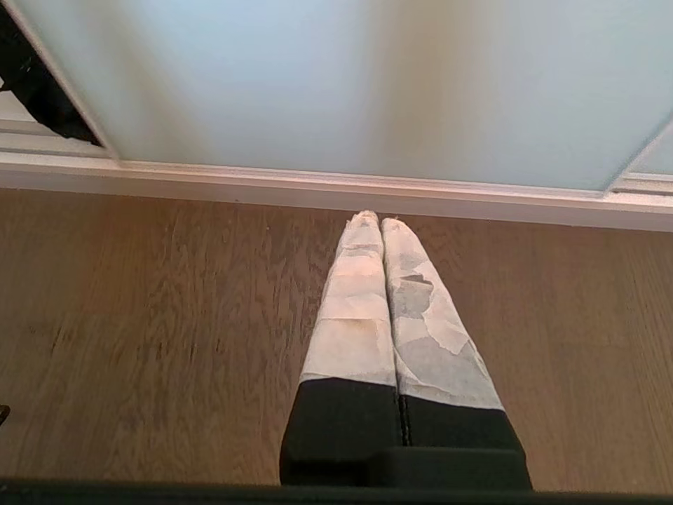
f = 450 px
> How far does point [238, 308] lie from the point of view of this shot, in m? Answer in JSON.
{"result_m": 0.742}
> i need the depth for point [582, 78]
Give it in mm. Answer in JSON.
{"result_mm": 554}
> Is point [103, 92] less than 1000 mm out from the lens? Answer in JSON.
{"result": true}
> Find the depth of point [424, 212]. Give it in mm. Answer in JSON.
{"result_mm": 816}
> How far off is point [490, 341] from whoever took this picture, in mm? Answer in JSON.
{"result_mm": 725}
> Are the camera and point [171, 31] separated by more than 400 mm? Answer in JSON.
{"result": true}
